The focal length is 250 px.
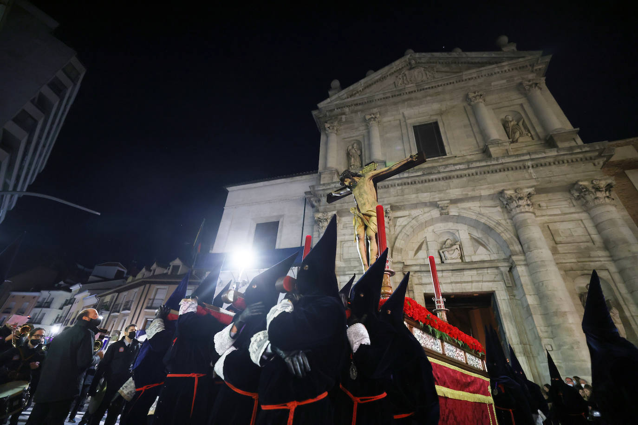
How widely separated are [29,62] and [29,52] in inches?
19.5

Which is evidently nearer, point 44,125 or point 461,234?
point 461,234

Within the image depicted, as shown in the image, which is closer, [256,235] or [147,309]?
[256,235]

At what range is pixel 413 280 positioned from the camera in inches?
395

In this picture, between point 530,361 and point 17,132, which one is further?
point 17,132

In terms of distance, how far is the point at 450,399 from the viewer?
10.9 feet

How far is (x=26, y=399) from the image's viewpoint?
520 centimetres

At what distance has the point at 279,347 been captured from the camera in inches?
69.4

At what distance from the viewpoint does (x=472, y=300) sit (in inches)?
402

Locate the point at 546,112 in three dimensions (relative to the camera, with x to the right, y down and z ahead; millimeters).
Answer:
(10696, -4709, 11836)

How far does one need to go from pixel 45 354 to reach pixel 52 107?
1821cm

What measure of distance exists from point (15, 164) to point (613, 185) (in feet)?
98.9

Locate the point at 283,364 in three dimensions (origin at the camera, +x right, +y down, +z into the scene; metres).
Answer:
(-0.27, 1.17, 1.93)

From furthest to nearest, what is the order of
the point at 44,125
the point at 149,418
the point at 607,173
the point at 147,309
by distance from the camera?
the point at 147,309, the point at 44,125, the point at 607,173, the point at 149,418

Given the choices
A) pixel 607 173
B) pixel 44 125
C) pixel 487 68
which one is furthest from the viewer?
pixel 44 125

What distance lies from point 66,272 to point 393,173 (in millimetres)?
51171

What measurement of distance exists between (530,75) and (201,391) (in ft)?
61.2

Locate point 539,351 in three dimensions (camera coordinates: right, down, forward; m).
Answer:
(6.64, 4.20, 7.57)

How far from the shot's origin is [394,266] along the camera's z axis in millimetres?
10094

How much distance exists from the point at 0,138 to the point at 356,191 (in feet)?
55.6

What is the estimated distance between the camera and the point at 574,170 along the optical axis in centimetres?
980

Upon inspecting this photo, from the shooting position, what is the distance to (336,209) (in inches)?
471

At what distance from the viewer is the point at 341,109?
16.3 meters
